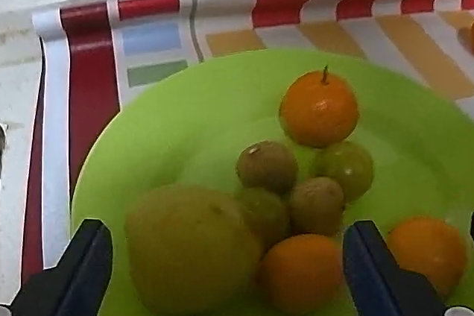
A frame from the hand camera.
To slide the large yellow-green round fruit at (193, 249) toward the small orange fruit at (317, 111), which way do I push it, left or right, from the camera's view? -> Right
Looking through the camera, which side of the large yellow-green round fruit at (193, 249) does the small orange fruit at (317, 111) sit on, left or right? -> Right
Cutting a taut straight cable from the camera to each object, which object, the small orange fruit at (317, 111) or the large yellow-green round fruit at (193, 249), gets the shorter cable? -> The large yellow-green round fruit
